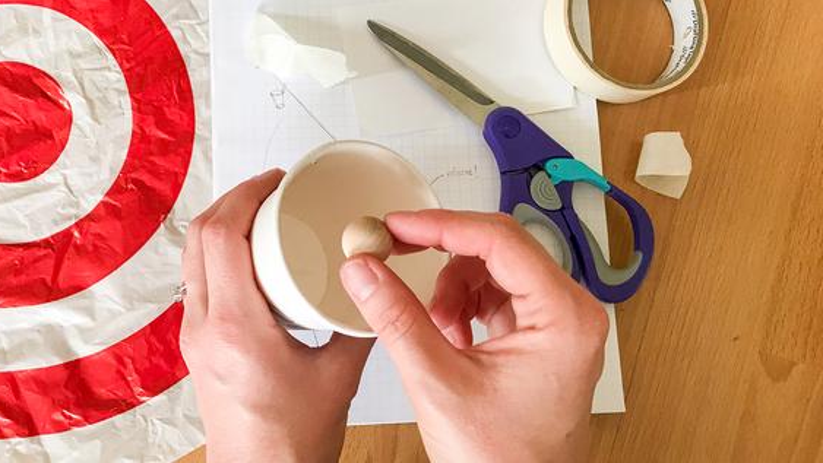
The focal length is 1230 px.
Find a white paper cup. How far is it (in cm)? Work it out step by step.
Position in the image: (322, 225)
Endpoints: (278, 316), (391, 151)
Span in the image = sqrt((391 - 278)^2 + (316 - 151)^2) = 200 px
Physical span ≈ 8.7 cm
Distance from the camera = focal length * physical span / span in the image = 1230 * 8.7 / 200 = 53.5 cm
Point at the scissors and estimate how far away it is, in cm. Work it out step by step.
Position in the image: (538, 175)
Endpoints: (372, 21), (641, 284)
Span in the image = sqrt((641 - 372)^2 + (284 - 21)^2) = 376 px
Physical span ≈ 19.6 cm
Distance from the camera = focal length * physical span / span in the image = 1230 * 19.6 / 376 = 64.1 cm
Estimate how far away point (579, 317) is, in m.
0.503
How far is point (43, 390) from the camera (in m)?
0.624
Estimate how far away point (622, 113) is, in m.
0.668
